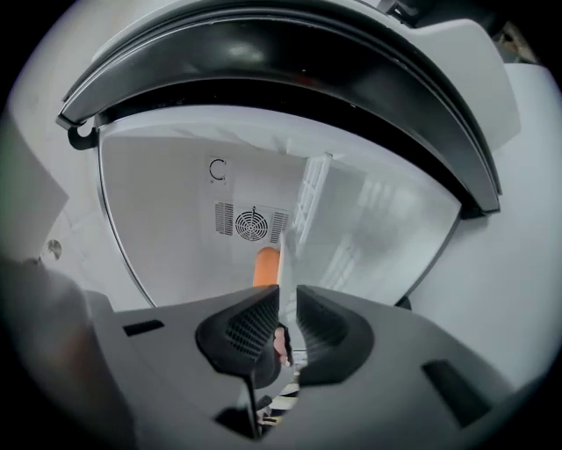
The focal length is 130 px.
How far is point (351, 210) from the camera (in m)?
0.302
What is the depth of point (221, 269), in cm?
38.0
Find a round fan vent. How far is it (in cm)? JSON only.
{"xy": [250, 224], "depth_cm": 32.0}
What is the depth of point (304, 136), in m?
0.072
